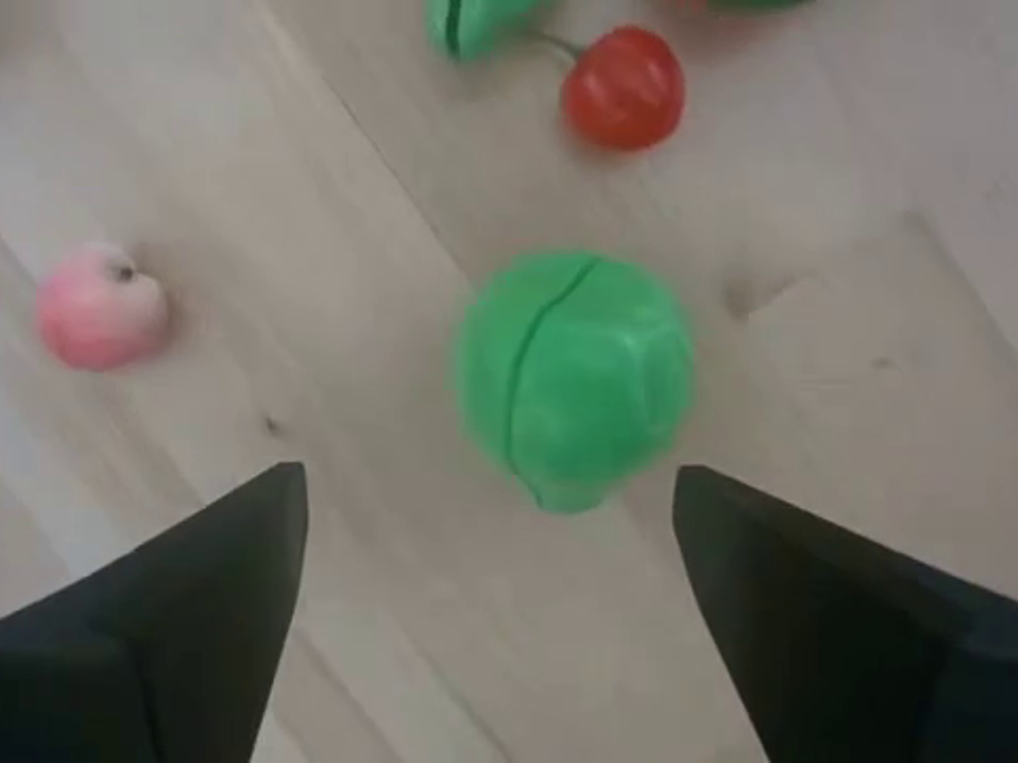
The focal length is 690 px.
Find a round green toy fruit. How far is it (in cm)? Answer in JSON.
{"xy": [573, 340], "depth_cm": 12.9}
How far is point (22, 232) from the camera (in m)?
0.19
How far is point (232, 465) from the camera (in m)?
0.19
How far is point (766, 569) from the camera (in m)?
0.08
